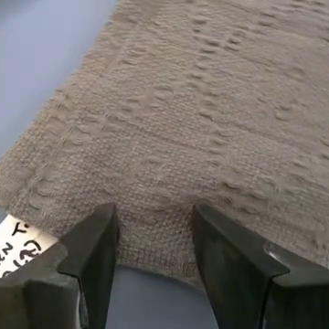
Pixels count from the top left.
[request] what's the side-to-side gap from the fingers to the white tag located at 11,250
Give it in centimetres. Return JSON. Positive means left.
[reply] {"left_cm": 5.2}
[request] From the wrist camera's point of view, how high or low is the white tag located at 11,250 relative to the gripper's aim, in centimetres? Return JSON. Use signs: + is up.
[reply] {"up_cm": -1.1}
